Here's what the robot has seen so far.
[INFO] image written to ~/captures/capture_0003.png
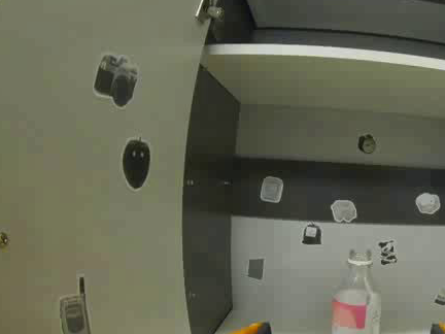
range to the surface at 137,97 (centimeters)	25
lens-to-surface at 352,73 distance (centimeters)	37
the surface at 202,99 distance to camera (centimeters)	42
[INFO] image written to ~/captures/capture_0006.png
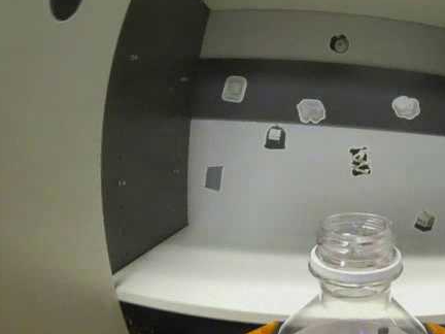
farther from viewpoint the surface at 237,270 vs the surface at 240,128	surface at 240,128
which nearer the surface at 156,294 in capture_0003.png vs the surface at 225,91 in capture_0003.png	surface at 156,294 in capture_0003.png
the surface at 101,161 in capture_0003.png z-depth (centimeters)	21
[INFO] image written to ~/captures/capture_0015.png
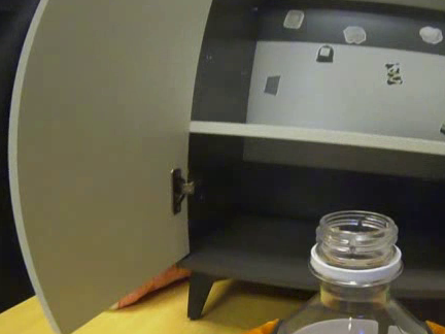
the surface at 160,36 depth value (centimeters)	34
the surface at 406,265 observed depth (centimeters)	35
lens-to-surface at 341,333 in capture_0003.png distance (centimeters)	31
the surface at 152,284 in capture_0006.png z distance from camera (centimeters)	33
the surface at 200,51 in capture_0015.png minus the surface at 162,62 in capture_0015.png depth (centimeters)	10
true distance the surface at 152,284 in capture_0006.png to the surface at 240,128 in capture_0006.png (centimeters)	31
